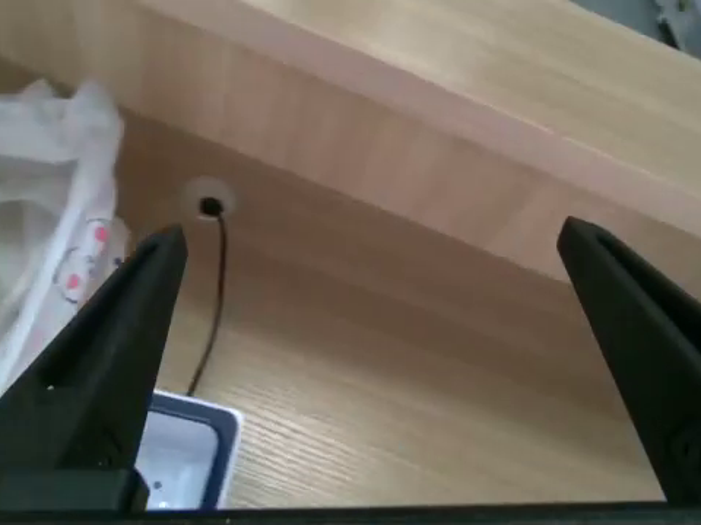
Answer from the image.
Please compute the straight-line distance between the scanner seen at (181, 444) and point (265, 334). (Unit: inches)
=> 4.4 in
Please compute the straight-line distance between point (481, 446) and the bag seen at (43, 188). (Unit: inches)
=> 17.9 in
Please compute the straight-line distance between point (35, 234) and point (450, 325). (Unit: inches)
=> 15.7 in
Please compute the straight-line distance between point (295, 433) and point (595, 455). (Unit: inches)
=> 11.0 in
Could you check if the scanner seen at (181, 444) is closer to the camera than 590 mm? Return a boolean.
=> true
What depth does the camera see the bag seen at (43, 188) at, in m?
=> 0.422 m
